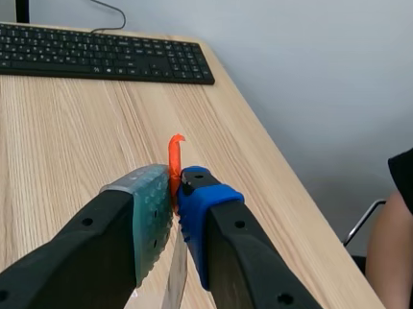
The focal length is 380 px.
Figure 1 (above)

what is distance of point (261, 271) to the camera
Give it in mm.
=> 72 millimetres.
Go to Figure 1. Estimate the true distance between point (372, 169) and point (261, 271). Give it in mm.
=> 849 millimetres.
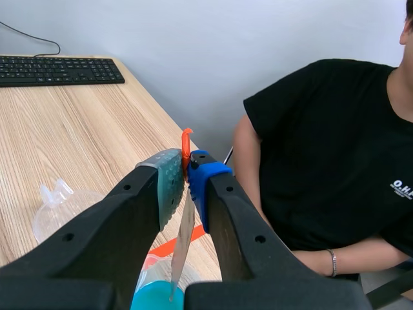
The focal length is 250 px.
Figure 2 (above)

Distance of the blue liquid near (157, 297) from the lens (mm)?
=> 337 millimetres.
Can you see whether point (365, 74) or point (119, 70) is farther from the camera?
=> Point (119, 70).
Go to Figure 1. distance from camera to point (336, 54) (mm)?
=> 725 millimetres.
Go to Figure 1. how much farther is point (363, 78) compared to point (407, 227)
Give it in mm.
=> 124 millimetres.
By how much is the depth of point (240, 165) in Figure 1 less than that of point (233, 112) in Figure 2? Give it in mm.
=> 369 millimetres.
